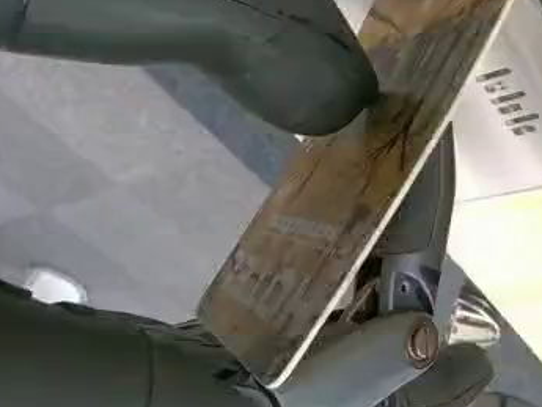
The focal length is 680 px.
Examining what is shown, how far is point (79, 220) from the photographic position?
2.23 metres

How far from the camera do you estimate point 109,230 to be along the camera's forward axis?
221.9 cm

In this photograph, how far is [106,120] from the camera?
170.2cm

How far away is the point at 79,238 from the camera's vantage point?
234.4cm

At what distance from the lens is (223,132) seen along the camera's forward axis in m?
1.56

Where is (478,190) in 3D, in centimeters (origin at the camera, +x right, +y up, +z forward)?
(6.2, 0.4, 19.8)

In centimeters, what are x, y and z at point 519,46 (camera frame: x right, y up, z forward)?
(5.8, 3.7, 15.2)

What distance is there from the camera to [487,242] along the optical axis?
0.27m

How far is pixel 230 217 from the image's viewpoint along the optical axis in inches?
74.10

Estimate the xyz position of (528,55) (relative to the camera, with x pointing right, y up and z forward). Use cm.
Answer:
(6.1, 3.5, 15.4)

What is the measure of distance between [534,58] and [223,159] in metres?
1.51

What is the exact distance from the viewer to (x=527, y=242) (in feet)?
0.86

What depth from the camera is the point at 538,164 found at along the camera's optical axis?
0.18 metres
